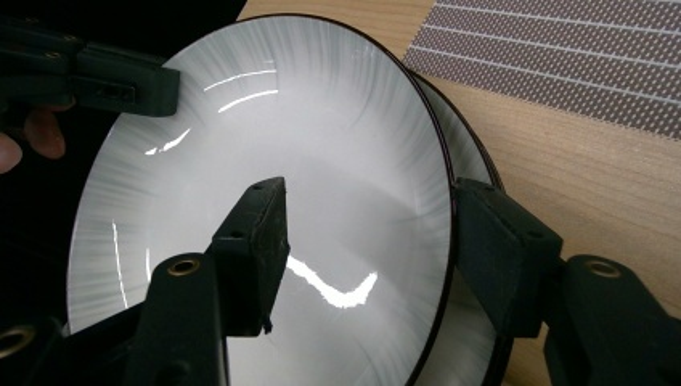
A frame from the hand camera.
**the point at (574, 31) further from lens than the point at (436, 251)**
yes

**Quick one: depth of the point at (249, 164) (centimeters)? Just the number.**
18.9

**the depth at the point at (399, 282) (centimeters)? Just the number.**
12.3

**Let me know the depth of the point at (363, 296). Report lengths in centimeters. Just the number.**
13.3

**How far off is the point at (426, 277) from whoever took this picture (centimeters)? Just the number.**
11.1

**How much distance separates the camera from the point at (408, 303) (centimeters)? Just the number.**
11.5

